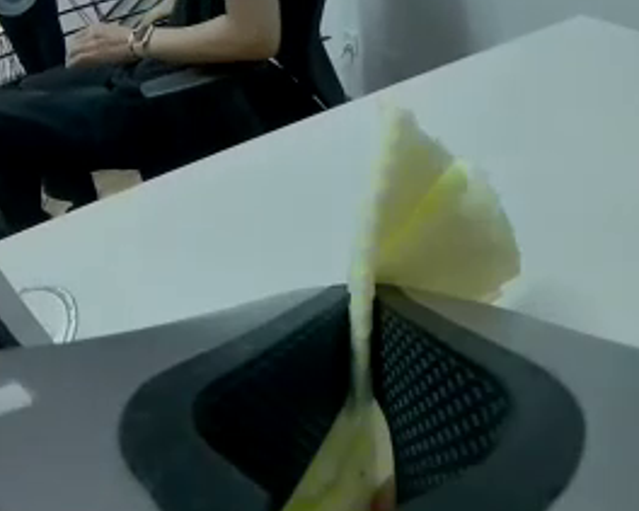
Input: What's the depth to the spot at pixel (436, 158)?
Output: ~10.4 centimetres.
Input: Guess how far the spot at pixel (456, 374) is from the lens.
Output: ~8.2 centimetres.
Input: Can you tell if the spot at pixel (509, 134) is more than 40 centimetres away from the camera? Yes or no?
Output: No.
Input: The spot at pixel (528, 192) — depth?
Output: ~20.1 centimetres.
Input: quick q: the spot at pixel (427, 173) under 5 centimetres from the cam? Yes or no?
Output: No.
